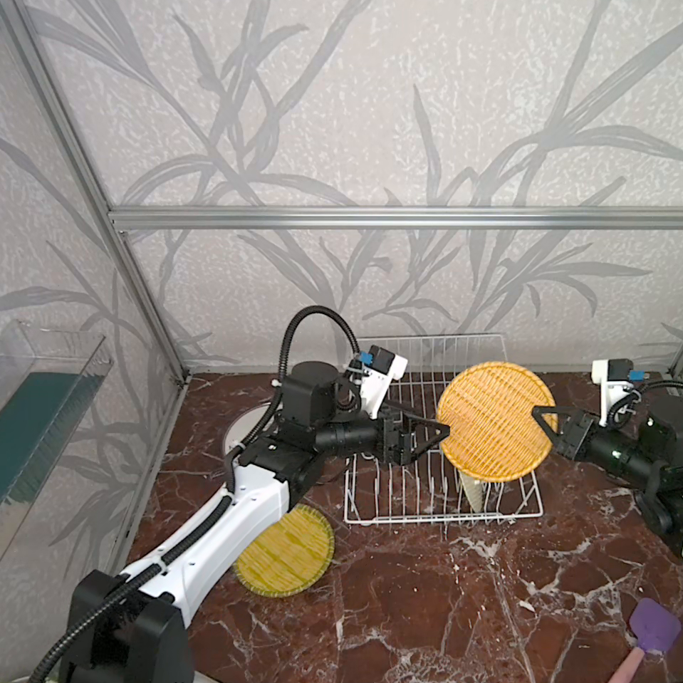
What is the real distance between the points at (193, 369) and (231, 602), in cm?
61.6
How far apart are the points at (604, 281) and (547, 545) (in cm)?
56.4
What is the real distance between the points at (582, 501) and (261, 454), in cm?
66.8
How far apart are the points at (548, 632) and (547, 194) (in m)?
0.768
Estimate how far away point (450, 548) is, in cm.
95.2
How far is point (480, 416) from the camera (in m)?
0.796
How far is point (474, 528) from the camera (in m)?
0.974
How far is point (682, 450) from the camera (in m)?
0.587
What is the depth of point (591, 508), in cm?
100.8
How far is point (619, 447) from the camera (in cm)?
66.9
